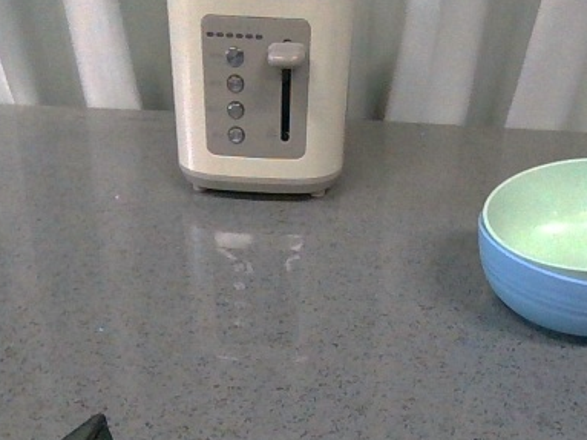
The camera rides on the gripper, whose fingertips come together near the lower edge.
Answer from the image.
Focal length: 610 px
To line up with the blue bowl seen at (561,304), the gripper must shift right.
Looking through the camera, the blue bowl is about 35.1 cm away.
